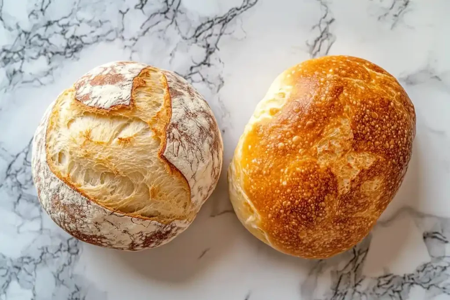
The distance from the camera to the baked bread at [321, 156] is 507 millimetres.
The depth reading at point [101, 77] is 503 millimetres.
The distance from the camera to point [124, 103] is 482 millimetres.
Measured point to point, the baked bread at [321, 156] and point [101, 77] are 231 millimetres apart.
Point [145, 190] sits 490 millimetres from the camera.
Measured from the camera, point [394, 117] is 519 millimetres away.
